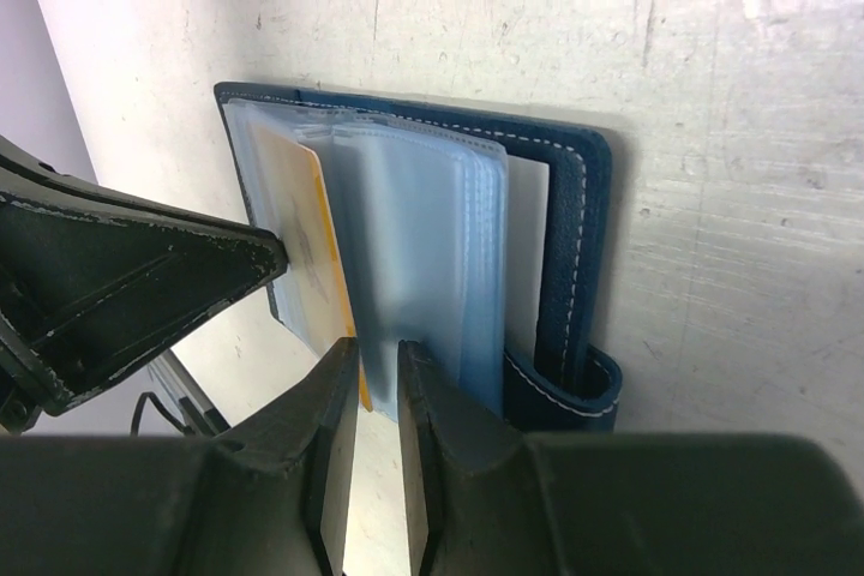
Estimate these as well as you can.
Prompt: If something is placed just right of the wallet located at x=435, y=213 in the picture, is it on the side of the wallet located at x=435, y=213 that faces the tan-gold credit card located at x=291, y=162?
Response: no

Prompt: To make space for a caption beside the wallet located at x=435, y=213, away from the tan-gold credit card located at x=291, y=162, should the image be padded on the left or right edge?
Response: right

